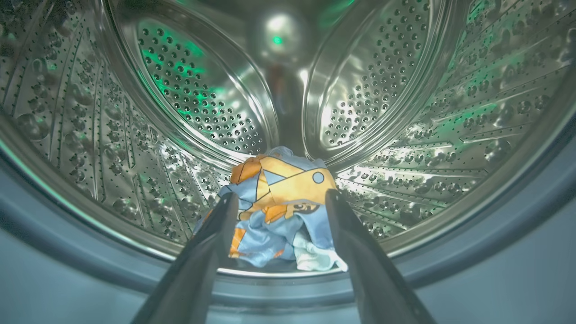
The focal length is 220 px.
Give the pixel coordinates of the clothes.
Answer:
[279,216]

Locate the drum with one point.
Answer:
[404, 89]

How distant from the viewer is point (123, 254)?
0.506 ft
